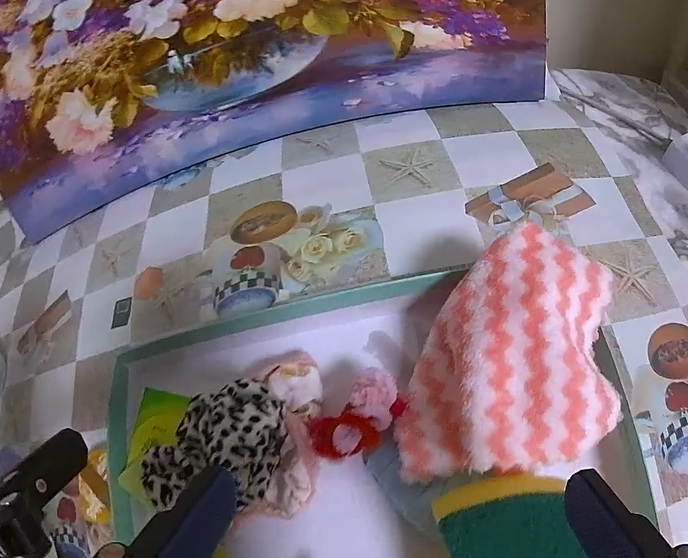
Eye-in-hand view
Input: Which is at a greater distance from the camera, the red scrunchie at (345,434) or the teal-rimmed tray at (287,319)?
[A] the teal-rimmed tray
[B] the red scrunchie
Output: [A]
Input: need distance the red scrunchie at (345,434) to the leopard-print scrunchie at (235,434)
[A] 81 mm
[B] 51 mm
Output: [B]
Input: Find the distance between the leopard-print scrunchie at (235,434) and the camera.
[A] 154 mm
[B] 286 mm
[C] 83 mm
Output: [A]
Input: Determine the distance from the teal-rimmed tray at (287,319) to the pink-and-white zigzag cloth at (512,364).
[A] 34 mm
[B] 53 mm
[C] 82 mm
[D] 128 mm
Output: [D]
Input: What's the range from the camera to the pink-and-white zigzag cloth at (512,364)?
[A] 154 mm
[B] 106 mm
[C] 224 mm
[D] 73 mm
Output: [A]
